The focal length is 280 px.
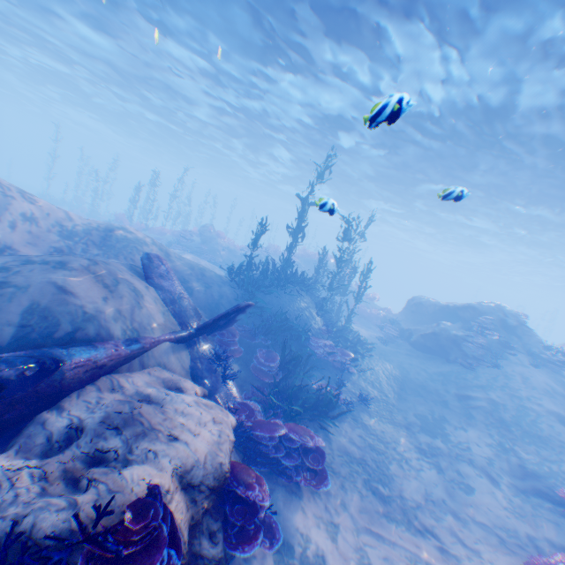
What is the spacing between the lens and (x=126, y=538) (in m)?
2.76

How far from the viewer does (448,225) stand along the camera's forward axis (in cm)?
3391

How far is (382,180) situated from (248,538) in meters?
27.8

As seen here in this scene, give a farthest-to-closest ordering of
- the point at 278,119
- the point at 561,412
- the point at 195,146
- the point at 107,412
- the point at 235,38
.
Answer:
1. the point at 195,146
2. the point at 278,119
3. the point at 235,38
4. the point at 561,412
5. the point at 107,412

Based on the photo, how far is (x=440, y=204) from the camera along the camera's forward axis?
27.6 meters

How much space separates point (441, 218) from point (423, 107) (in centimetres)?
2098

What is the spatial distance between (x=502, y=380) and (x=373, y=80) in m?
15.0

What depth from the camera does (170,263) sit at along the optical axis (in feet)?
35.1

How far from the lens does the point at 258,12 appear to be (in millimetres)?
11828

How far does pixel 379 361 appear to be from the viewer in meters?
13.9

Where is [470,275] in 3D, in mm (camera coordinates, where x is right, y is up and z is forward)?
(49288, 1731, 73875)

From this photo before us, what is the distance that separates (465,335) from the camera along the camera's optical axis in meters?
14.1

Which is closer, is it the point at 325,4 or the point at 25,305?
the point at 25,305

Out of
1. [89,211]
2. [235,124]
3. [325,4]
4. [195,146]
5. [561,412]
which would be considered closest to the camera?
[325,4]

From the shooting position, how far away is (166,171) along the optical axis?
73.0 meters

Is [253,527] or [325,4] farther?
[325,4]

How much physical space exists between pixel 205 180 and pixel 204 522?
69.0 meters

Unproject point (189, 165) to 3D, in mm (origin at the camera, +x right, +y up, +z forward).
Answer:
(-17432, 21894, 52875)

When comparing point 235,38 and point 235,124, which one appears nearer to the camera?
point 235,38

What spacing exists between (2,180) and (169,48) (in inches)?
540

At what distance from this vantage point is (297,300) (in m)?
13.2

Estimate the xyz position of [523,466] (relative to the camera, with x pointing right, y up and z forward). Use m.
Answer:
(7.85, -6.01, 9.22)

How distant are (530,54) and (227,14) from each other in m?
12.0
